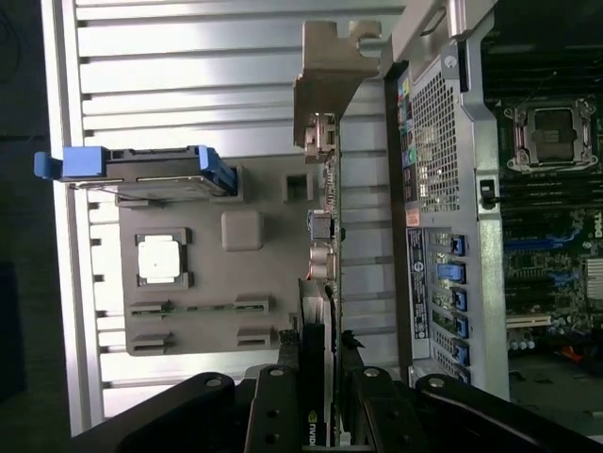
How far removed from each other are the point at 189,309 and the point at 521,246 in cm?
36.4

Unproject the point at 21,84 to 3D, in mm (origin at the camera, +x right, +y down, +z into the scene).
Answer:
(-978, -511, 1283)

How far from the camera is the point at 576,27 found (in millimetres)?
351

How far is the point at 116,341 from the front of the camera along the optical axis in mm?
411

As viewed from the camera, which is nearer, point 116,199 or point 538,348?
point 116,199

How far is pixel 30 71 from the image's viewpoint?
1.282 meters

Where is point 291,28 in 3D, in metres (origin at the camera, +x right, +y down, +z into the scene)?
(-0.010, -0.225, 0.411)

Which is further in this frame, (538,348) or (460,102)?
(538,348)

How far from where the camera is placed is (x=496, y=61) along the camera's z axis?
0.395 m

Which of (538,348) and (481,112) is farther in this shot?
(538,348)

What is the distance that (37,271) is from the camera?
128.6 centimetres

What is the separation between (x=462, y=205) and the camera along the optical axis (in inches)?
10.64

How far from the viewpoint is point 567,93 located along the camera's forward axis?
0.399 m

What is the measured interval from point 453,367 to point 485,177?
160mm

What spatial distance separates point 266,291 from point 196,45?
11.15 inches

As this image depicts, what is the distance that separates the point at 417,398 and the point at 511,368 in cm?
34.2

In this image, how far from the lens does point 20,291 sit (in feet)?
4.219

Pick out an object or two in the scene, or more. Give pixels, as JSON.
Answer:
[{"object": "gpu", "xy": [323, 245]}]
